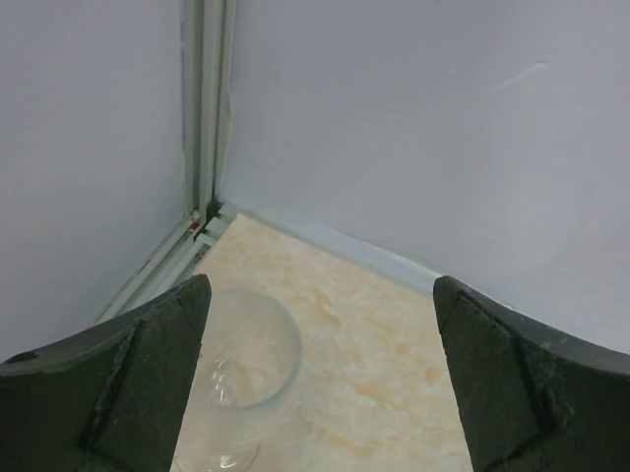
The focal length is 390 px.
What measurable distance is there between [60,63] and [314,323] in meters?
0.290

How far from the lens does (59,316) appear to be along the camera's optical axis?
323 mm

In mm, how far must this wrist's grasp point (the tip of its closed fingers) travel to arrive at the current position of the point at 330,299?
265

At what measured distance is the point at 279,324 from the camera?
1.234ft

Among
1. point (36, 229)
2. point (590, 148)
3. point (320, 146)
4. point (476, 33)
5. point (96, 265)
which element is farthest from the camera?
point (320, 146)

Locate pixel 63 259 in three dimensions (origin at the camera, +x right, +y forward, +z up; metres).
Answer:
(-0.201, 0.298, -0.018)

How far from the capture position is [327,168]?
0.414m

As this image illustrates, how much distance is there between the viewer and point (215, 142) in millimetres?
419

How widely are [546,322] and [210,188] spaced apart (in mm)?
432

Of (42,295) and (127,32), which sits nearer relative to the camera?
(127,32)

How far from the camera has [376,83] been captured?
0.336 m

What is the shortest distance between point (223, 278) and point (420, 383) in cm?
22.2

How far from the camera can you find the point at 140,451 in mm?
94

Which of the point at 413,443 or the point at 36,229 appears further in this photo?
the point at 413,443

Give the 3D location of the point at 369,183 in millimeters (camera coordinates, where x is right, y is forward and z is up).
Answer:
(53, 409, 57)

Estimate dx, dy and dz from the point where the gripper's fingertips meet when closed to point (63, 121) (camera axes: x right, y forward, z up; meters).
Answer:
(-0.165, 0.094, 0.093)

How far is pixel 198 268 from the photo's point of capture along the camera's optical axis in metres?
0.396

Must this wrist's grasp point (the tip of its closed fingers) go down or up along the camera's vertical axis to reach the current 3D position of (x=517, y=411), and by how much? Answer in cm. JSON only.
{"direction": "down", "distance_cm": 2.0}

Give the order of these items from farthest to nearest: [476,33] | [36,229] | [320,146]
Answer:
[320,146] → [476,33] → [36,229]

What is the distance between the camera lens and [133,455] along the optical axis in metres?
0.091

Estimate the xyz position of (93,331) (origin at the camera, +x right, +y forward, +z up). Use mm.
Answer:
(-55, 93, -23)

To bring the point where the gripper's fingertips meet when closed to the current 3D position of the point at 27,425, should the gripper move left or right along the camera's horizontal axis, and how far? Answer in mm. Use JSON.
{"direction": "left", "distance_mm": 47}

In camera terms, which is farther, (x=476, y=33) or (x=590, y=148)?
(x=590, y=148)

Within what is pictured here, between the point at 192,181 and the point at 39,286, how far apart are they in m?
0.201

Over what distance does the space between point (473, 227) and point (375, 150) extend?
13.3 centimetres

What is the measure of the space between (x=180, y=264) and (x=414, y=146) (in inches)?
10.56

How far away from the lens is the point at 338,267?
0.440 m
